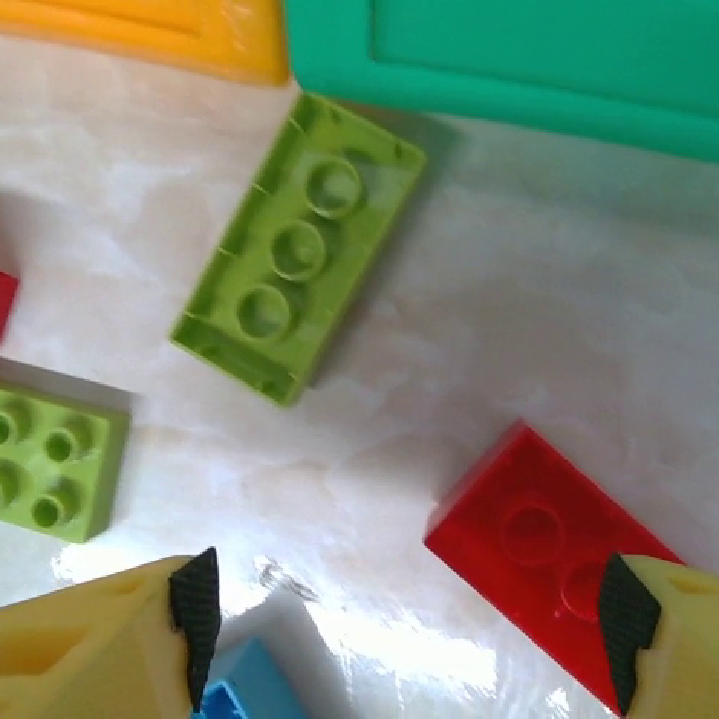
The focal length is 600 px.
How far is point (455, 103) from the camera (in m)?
0.111
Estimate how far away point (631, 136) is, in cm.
10.9
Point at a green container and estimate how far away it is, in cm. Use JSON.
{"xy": [603, 61], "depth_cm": 10.3}
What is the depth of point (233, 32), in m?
0.110
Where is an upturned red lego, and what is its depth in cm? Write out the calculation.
Location: (549, 543)
Opposite edges: (517, 625), (621, 506)
Size in the image = sqrt((621 - 517)**2 + (625 - 506)**2) = 158 px
True size ~ 3.2 cm
Depth = focal length * true size / size in the image = 600 * 3.2 / 158 = 12.2 cm
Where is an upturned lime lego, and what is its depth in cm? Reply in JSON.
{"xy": [300, 248], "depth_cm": 13.5}
